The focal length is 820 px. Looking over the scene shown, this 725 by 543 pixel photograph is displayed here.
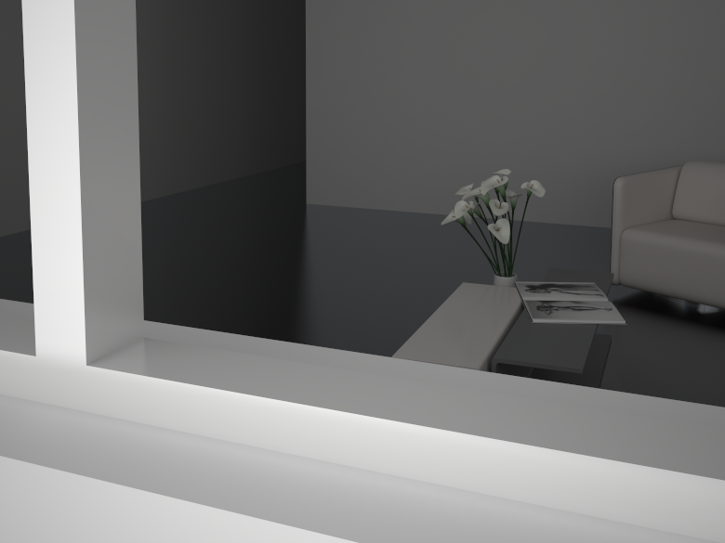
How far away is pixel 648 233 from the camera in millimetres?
4367

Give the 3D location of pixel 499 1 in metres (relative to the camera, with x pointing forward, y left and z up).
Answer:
(6.22, -1.09, 2.13)

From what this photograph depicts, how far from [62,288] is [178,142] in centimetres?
704

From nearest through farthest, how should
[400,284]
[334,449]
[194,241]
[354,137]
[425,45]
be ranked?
[334,449]
[400,284]
[194,241]
[425,45]
[354,137]

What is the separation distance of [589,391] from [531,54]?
18.2 ft

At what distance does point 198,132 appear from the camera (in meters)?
8.08

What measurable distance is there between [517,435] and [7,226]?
19.5 feet

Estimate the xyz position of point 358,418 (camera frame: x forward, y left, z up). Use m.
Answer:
(0.91, 0.00, -0.15)

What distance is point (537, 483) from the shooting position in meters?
0.84

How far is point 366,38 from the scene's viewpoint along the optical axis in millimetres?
6739

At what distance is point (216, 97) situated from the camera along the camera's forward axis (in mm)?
8281

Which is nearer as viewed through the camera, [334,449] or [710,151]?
[334,449]

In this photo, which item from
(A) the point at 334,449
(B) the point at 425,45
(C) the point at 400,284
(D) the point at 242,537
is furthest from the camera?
(B) the point at 425,45

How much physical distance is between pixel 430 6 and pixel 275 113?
3380 mm

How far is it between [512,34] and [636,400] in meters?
5.61

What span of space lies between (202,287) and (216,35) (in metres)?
4.22

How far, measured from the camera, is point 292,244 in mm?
5792

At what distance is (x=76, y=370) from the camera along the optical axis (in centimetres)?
106

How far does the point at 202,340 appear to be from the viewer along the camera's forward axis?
1312mm

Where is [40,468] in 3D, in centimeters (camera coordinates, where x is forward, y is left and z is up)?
(158, 58, -35)

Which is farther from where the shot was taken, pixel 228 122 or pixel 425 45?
pixel 228 122

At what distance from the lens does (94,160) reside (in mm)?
1004

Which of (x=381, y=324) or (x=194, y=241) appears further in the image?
(x=194, y=241)
